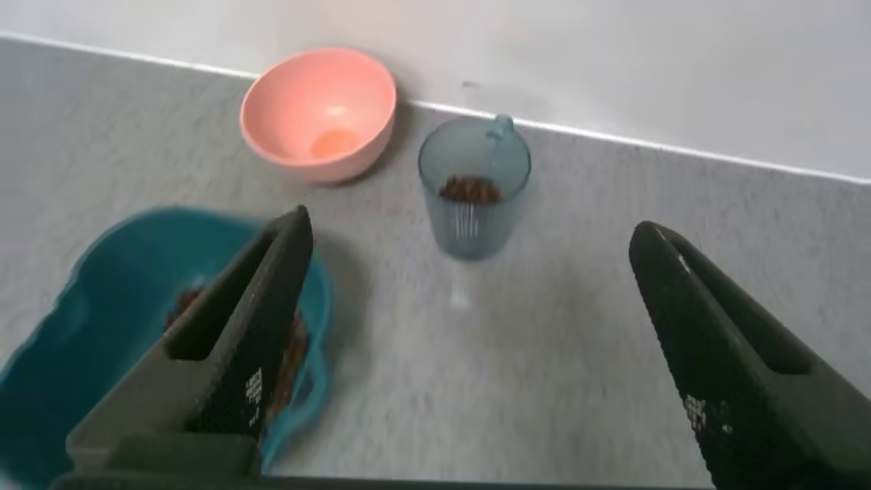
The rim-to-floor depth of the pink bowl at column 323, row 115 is 68 millimeters.
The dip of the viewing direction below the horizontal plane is 62 degrees.
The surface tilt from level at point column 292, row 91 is 63 degrees.
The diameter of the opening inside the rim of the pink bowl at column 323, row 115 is 139 millimeters.
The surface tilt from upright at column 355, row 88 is 30 degrees.
